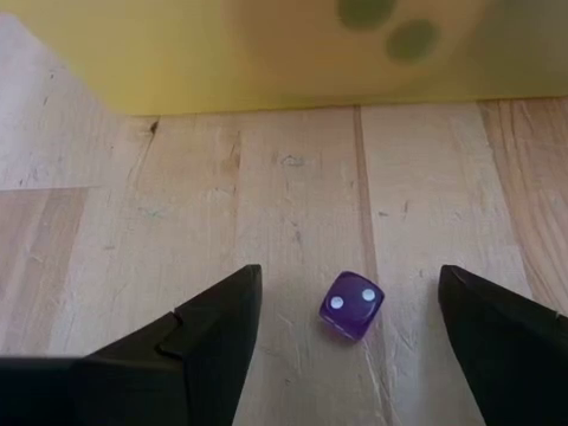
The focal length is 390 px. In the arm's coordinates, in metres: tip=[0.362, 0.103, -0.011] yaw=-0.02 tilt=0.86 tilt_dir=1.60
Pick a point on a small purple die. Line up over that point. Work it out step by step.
Small purple die: at (350, 303)
Spot straight below the gripper: (353, 280)
Error right in the picture ≈ -0.002 m
Error up in the picture ≈ -0.009 m
Picture right, in the arm's axes = (cos(yaw), sin(yaw)) = (cos(-0.02), sin(-0.02)) = (1.000, -0.020)
Picture up, in the arm's axes = (-sin(yaw), cos(yaw)) = (0.020, 1.000)
Move = error right · picture right + error up · picture up = -0.002 · (1.000, -0.020) + (-0.009) · (0.020, 1.000) = (-0.002, -0.009) m
Goal = tip + move = (0.362, 0.103) + (-0.002, -0.009) = (0.360, 0.094) m
Length of the move = √((-0.002)² + (-0.009)²) = 0.009 m
Lined up before the move (within 0.02 m)? 0.009 < 0.02, so yes
